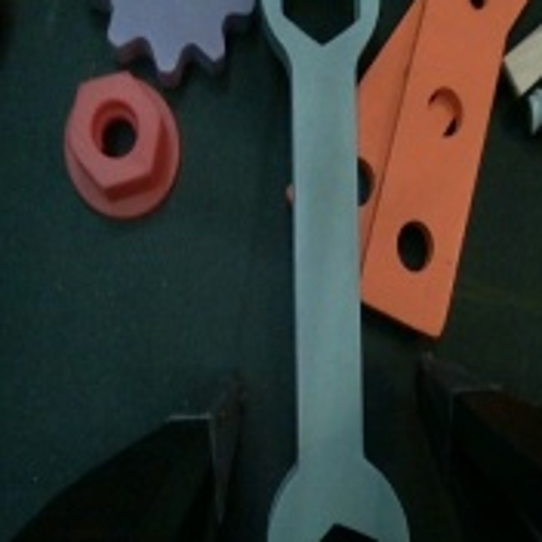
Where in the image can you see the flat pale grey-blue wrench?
(318, 260)

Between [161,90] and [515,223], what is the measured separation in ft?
0.322

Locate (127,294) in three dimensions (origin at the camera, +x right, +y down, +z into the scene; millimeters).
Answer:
(-35, 4, 123)

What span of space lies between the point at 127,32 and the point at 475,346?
106mm

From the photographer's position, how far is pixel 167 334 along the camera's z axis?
12.3cm

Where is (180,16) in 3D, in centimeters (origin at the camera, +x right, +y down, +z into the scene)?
(-2.2, -4.6, 12.3)

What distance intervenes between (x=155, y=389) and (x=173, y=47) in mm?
63

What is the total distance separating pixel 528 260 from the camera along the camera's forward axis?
0.418ft

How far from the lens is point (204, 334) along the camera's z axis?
12.3cm

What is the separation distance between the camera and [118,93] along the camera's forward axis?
0.120 meters

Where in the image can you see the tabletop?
(50, 303)

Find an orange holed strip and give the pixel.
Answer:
[435,137]

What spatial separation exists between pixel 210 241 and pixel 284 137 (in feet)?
0.093

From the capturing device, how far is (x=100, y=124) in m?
0.122

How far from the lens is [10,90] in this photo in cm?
12.7

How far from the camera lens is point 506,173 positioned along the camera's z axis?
5.10 inches

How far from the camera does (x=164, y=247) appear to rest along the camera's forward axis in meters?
0.125
